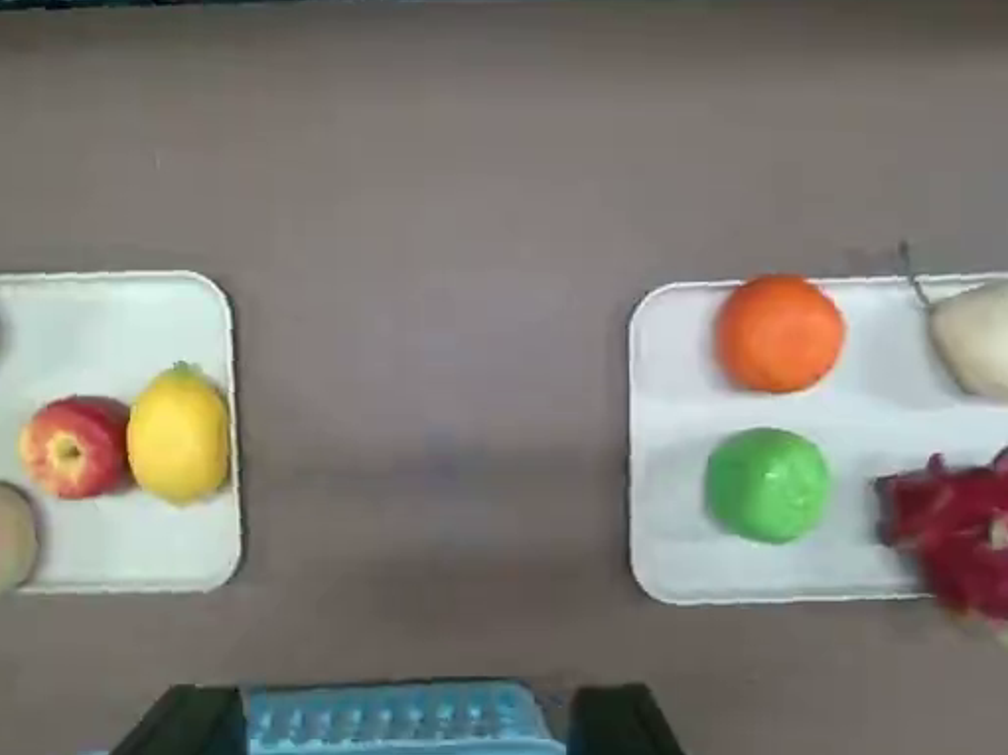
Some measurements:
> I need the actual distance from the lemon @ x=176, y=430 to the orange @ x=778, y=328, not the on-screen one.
approximately 0.368m
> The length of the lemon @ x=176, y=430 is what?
approximately 0.089m
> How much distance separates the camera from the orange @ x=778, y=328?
approximately 0.451m
